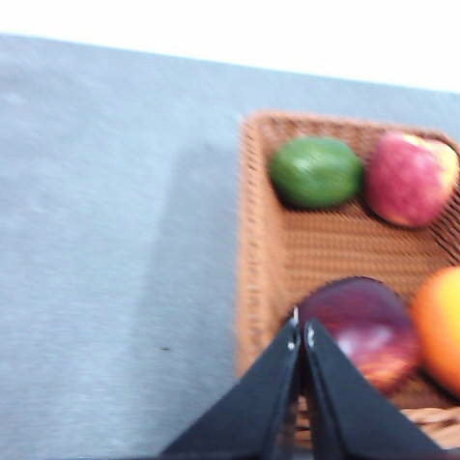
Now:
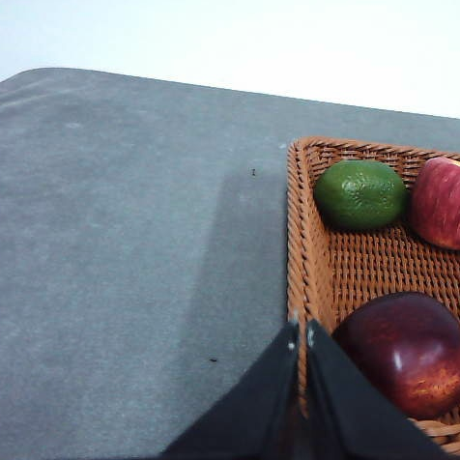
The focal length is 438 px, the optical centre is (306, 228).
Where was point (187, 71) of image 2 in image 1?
[136, 36]
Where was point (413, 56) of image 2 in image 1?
[372, 21]
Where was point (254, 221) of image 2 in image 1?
[209, 201]
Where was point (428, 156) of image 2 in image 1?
[383, 130]
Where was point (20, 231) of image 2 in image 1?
out of view
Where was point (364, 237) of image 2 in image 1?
[320, 215]
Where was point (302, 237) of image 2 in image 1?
[252, 222]
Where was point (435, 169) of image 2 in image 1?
[389, 147]
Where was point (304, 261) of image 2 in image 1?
[254, 248]
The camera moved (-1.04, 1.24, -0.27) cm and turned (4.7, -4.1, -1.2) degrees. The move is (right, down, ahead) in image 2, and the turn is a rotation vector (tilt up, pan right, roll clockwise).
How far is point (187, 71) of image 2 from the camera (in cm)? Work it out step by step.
In image 1: (136, 36)
Lens distortion: small
With the camera's turn undone = (136, 36) rotated by (-4.7, 4.1, 1.2) degrees = (179, 78)
Disparity in x = 179 - 187 = -8 px, too small to triangulate
Depth by eye: about 68.9 cm
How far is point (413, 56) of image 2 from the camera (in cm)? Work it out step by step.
In image 1: (372, 21)
Lens distortion: small
With the camera's turn undone = (372, 21) rotated by (-4.7, 4.1, 1.2) degrees = (406, 63)
Disparity in x = 406 - 413 = -7 px, too small to triangulate
Depth by eye: about 68.8 cm
